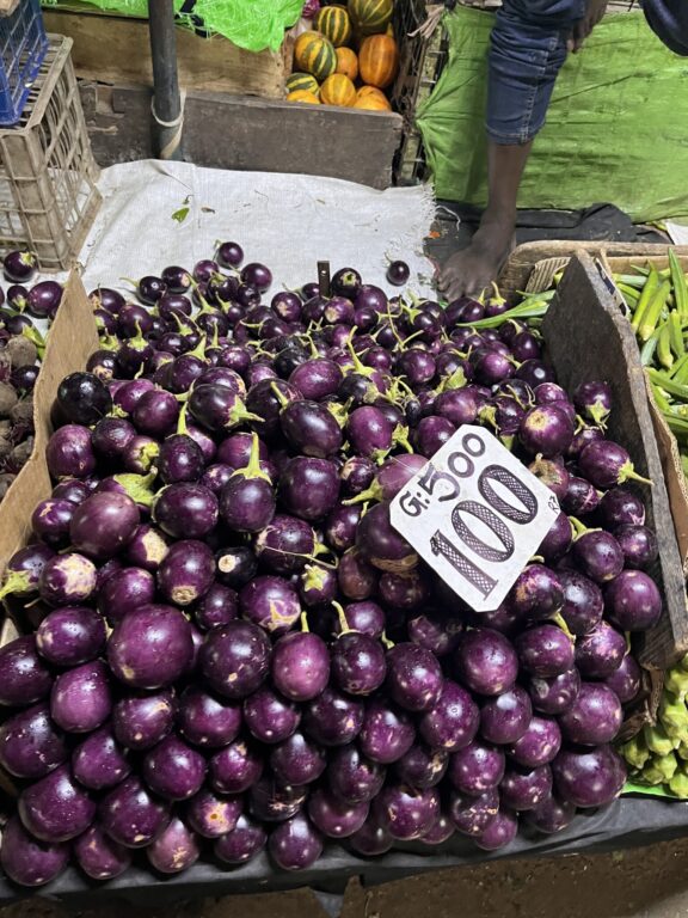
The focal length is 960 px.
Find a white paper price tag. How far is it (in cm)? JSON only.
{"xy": [474, 515], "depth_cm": 87.0}
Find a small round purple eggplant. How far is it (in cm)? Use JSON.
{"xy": [151, 647], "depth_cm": 83.7}
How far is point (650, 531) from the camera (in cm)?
96.3
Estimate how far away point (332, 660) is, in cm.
86.4
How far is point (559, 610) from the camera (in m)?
0.891
